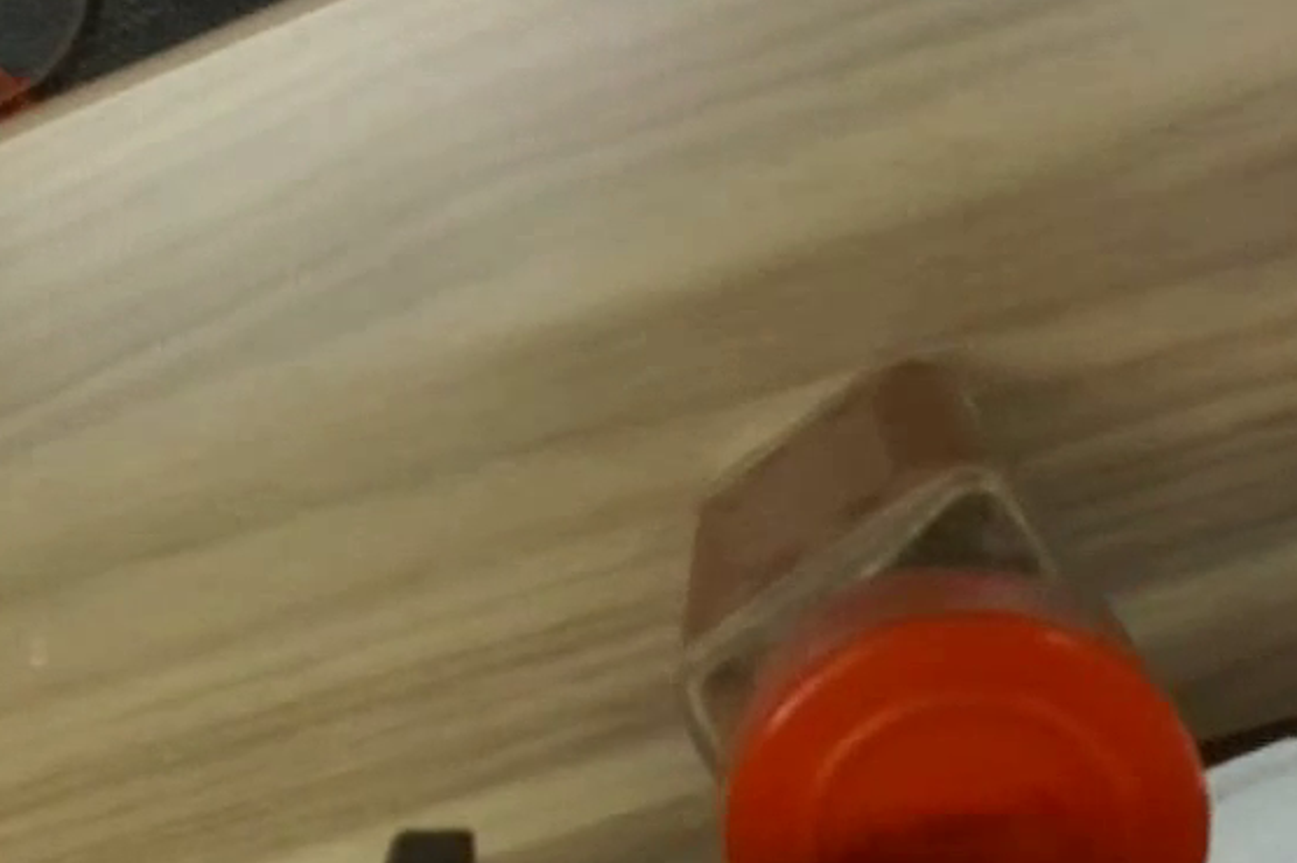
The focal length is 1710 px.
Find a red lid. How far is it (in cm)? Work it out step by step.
Location: (966, 794)
Edges: (726, 826), (1207, 826)
Span in pixels = 1207 - 726 = 481 px
Physical span ~ 4.3 cm
Depth = focal length * physical span / span in pixels = 1710 * 4.3 / 481 = 15.3 cm
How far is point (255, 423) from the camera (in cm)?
25.8
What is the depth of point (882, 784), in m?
0.154
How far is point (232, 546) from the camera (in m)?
0.265
